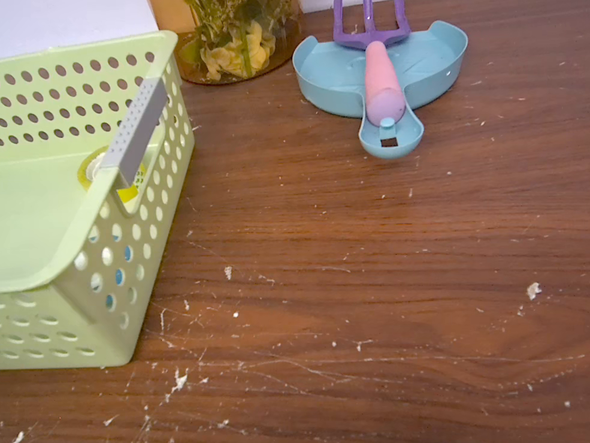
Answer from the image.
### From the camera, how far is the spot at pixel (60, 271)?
about 15.1cm

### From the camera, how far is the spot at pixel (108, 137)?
about 34.2cm

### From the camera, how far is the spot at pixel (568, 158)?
about 28.6cm

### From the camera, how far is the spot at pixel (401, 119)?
about 27.9cm

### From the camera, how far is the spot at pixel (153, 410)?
about 19.8cm

